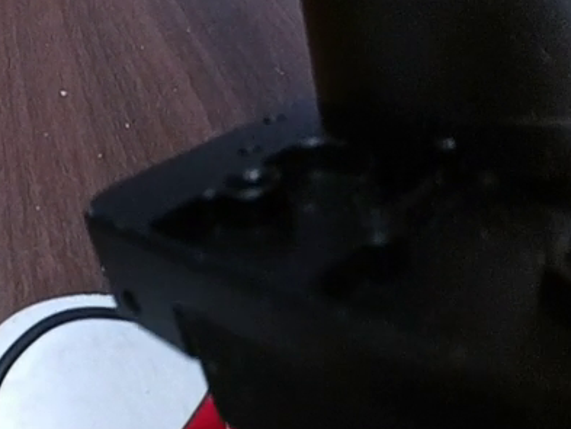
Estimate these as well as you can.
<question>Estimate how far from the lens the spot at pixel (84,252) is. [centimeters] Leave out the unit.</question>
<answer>16.0</answer>
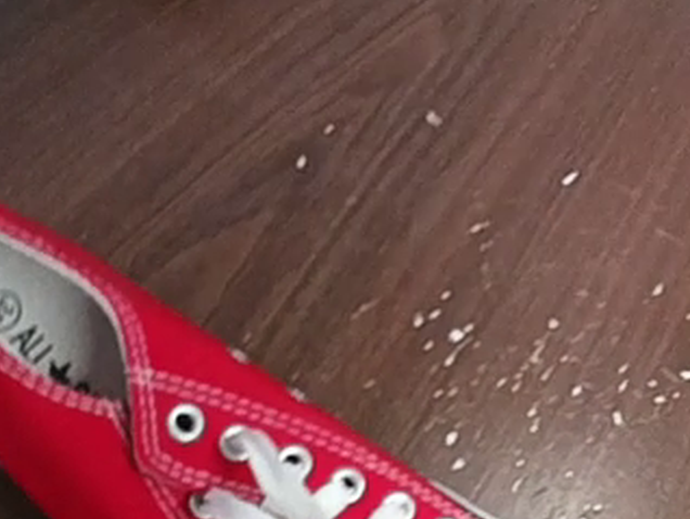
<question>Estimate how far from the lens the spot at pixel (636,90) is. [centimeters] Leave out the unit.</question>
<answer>36.9</answer>
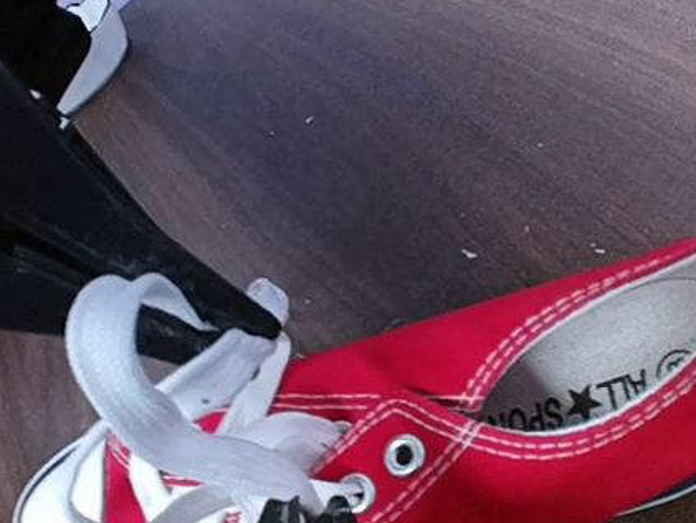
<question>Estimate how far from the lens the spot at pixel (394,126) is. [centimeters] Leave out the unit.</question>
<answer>25.2</answer>
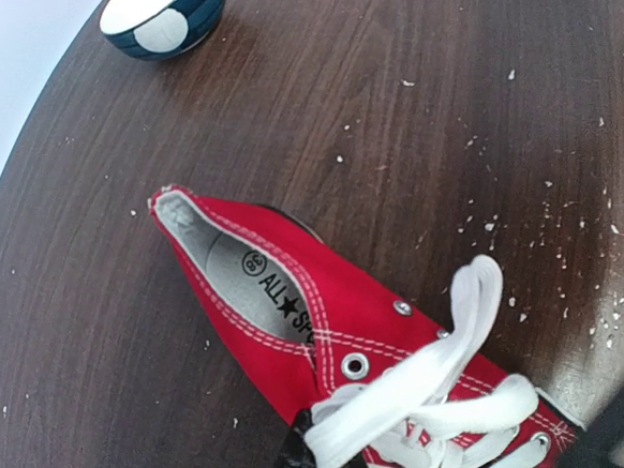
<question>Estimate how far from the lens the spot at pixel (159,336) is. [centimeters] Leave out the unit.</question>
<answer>20.5</answer>
